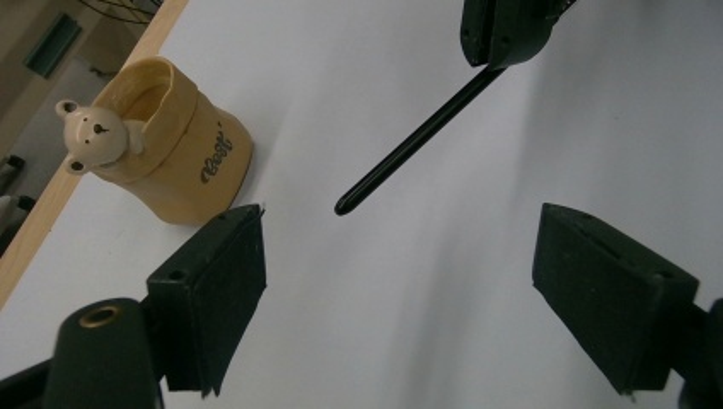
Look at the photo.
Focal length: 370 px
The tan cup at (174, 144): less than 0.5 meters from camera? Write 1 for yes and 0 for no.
1
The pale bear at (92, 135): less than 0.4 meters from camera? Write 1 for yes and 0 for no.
1
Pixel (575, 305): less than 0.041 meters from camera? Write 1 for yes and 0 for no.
0
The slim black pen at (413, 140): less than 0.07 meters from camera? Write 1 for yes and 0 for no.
0
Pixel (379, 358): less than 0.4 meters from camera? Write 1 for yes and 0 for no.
1
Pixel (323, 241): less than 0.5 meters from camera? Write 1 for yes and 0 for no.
1
